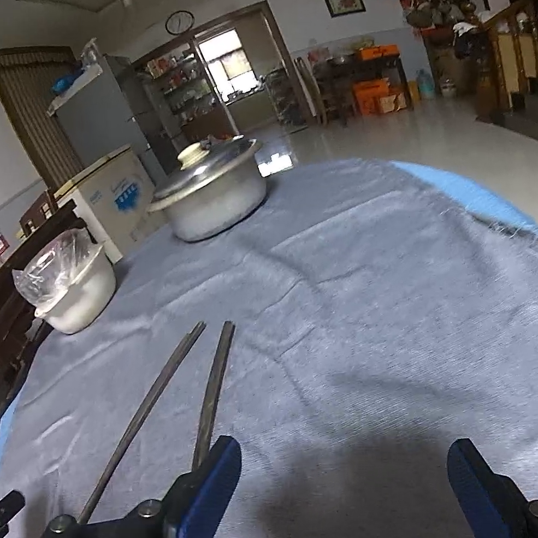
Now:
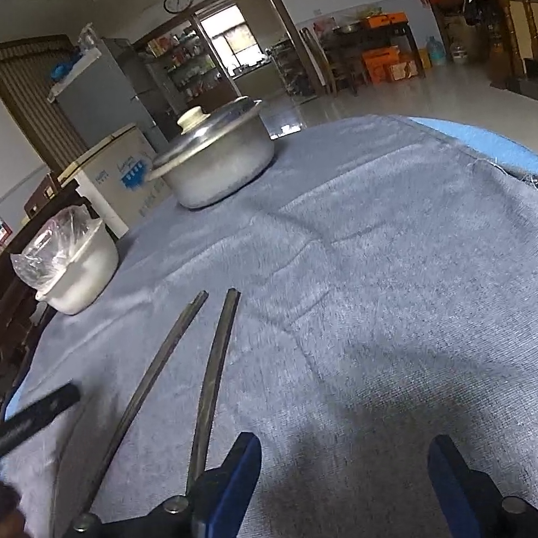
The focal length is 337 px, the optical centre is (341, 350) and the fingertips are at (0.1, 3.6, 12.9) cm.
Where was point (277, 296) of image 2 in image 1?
[268, 330]
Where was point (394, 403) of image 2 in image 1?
[367, 422]
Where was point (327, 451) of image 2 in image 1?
[310, 462]
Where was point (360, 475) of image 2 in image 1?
[339, 483]
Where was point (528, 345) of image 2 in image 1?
[481, 375]
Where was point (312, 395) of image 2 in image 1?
[298, 416]
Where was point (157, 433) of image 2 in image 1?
[158, 447]
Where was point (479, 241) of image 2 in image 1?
[445, 284]
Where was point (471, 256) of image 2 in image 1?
[437, 298]
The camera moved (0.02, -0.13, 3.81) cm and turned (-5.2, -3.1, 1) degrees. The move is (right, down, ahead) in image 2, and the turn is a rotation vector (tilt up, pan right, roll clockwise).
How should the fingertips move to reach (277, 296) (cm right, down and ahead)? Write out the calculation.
In image 1: (268, 330)
Lens distortion: too large to triangulate
Depth by eye ≈ 25.6 cm
Right of the camera = (x − centre x) × depth / focal length = (277 − 341) × 25.6 / 337 = -4.9 cm
Down from the camera = (y − centre y) × depth / focal length = (296 − 350) × 25.6 / 337 = -4.1 cm
Offset = (right, down, depth) − fingertips = (-4.9, -4.1, 25.6) − (0.1, 3.6, 12.9) = (-5.0, -7.7, 12.7) cm
Between the fingers? no
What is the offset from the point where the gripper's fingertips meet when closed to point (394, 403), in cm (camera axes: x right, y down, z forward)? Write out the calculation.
In image 1: (367, 422)
Lens distortion: too large to triangulate
Depth by eye ≈ 17.3 cm
Right of the camera = (x − centre x) × depth / focal length = (394 − 341) × 17.3 / 337 = 2.7 cm
Down from the camera = (y − centre y) × depth / focal length = (403 − 350) × 17.3 / 337 = 2.7 cm
Offset = (right, down, depth) − fingertips = (2.7, 2.7, 17.3) − (0.1, 3.6, 12.9) = (2.6, -0.9, 4.4) cm
Between the fingers? no
